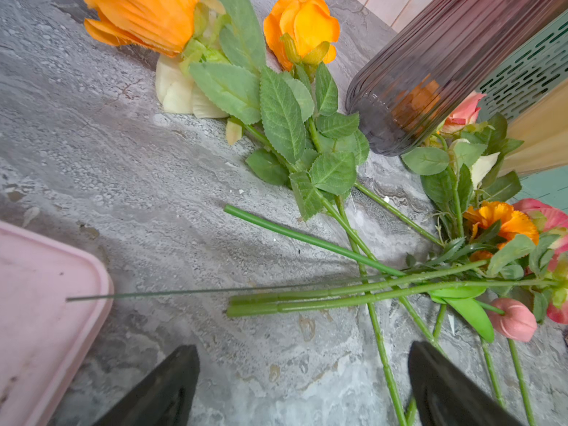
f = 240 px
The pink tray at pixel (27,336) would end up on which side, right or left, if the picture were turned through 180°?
Right
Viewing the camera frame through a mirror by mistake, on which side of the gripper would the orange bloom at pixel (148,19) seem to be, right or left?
Right
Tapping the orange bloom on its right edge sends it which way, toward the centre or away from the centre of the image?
Away from the centre
